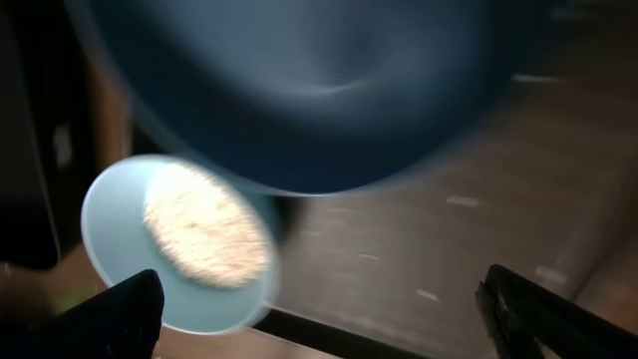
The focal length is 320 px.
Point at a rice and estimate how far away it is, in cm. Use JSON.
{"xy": [202, 223], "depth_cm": 21.7}
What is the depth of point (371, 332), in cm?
24.1
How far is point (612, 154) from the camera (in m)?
0.166
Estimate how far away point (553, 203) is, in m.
0.180
